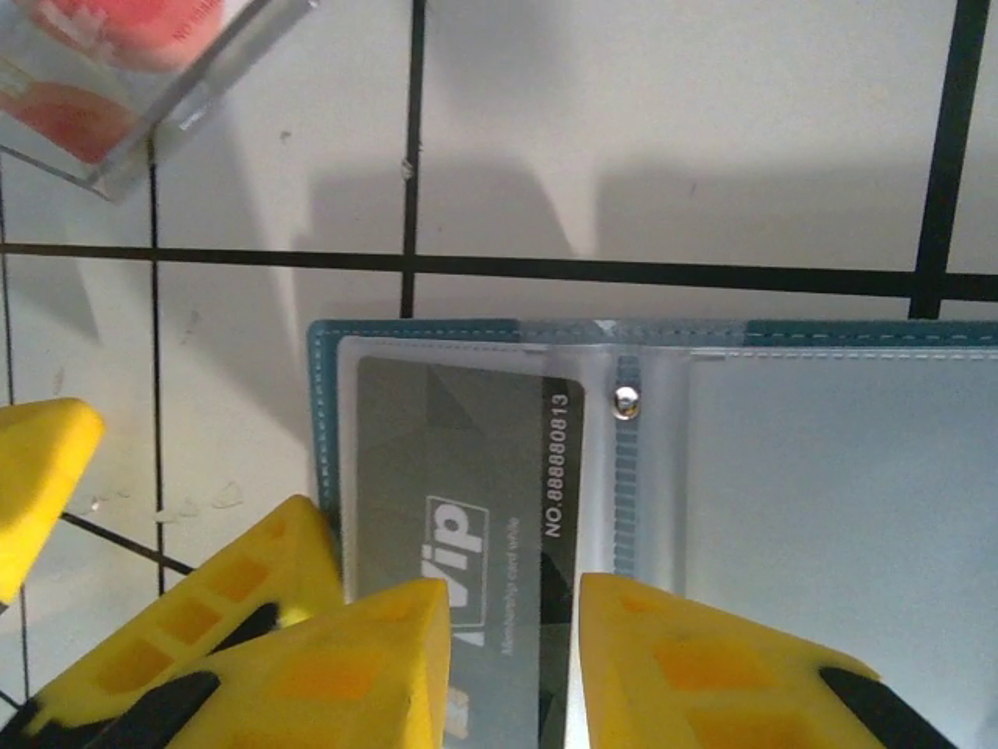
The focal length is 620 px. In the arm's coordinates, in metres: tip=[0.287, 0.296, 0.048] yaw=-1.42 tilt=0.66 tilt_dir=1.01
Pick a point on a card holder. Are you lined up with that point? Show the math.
Card holder: at (780, 468)
Spot straight below the gripper: (576, 561)
Offset right in the image: about 0.033 m
Offset up in the image: about 0.018 m
Image right, in the arm's axes = (cos(yaw), sin(yaw)) = (cos(-1.42), sin(-1.42)) = (0.150, -0.989)
Image up, in the arm's axes = (-sin(yaw), cos(yaw)) = (0.989, 0.150)
Move = offset right * image right + offset up * image up = 0.033 * (0.150, -0.989) + 0.018 * (0.989, 0.150) = (0.023, -0.030) m
Target = tip + move = (0.287, 0.296) + (0.023, -0.030) = (0.310, 0.266) m
Distance to move = sqrt(0.023^2 + (-0.030)^2) = 0.038 m
Lined up (within 0.02 m)? 0.038 >= 0.02, so no
